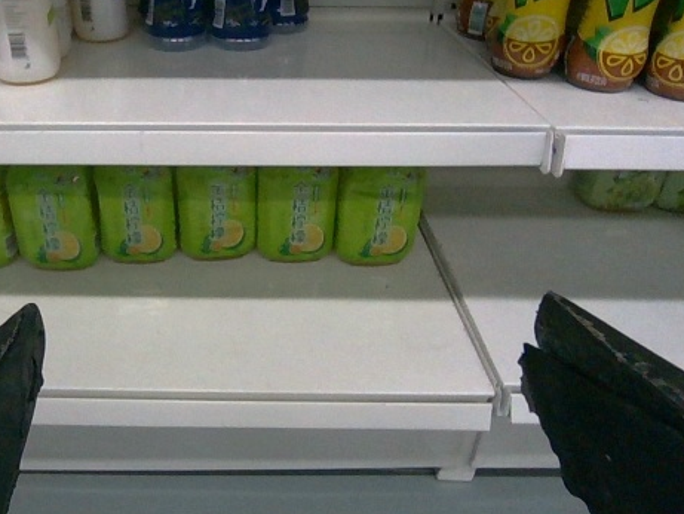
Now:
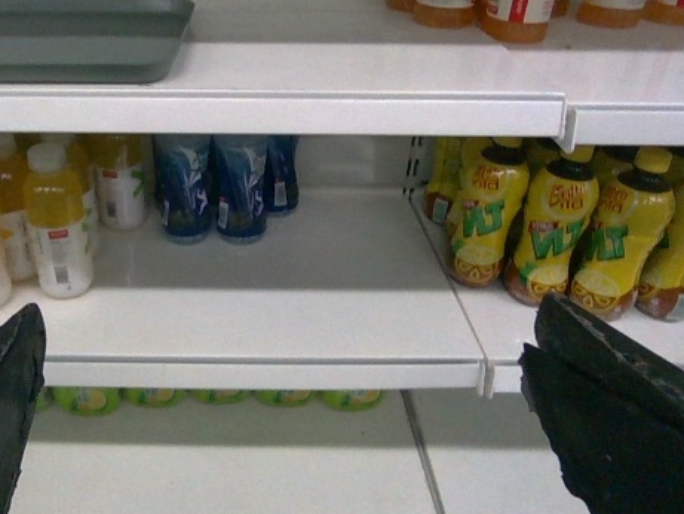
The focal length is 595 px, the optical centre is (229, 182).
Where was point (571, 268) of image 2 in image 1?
[653, 36]
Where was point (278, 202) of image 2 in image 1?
[284, 11]
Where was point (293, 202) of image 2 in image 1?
[302, 16]
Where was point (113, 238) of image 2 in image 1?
[88, 49]
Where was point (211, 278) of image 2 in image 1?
[205, 71]
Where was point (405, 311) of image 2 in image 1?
[446, 94]
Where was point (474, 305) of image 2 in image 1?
[529, 90]
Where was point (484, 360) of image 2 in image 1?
[551, 128]
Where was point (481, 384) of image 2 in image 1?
[547, 160]
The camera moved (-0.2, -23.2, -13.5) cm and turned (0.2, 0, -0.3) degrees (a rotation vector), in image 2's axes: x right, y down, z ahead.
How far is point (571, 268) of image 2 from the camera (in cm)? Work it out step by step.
Match in image 1: (653, 36)
Lens distortion: small
With the camera's turn undone = (653, 36) rotated by (-0.2, 0, 0.3) degrees = (653, 40)
Shift in y = 40 - 268 = -228 px
Pixels from centre = 40 - 182 = -142 px
Depth = (focal length * move down - pixels from centre * move ahead) / shift = (595 * (-23.2) - (-142) * (-13.5)) / (-228) = (-13804 - 1917) / (-228) = -15721 / (-228) = 69.0 cm
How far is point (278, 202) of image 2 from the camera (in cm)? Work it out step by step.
Match in image 1: (284, 11)
Lens distortion: small
With the camera's turn undone = (284, 11) rotated by (-0.2, 0, 0.3) degrees = (285, 14)
Shift in y = 14 - 202 = -188 px
Pixels from centre = 14 - 182 = -168 px
Depth = (focal length * move down - pixels from centre * move ahead) / shift = (595 * (-23.2) - (-168) * (-13.5)) / (-188) = (-13804 - 2268) / (-188) = -16072 / (-188) = 85.5 cm
